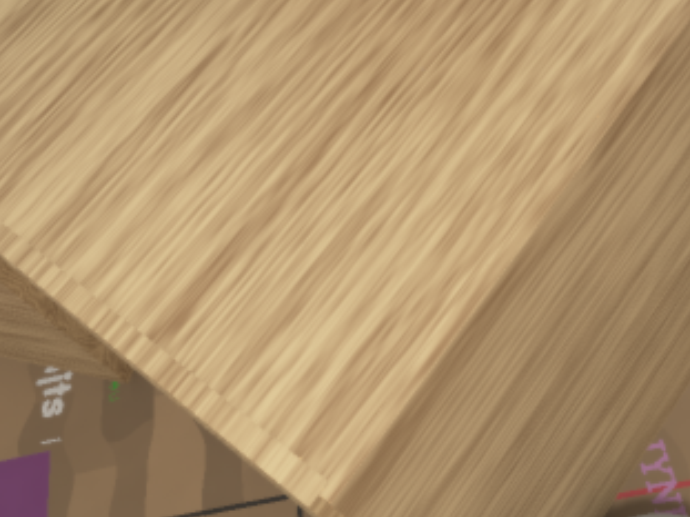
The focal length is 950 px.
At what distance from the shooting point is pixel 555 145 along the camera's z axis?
0.769 feet

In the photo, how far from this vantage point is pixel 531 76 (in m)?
0.24

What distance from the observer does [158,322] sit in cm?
23.9

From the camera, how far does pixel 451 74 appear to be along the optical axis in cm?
25.2

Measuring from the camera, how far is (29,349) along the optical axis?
0.62 metres

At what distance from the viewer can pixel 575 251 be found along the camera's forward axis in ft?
0.85

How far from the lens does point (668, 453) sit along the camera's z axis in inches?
21.01
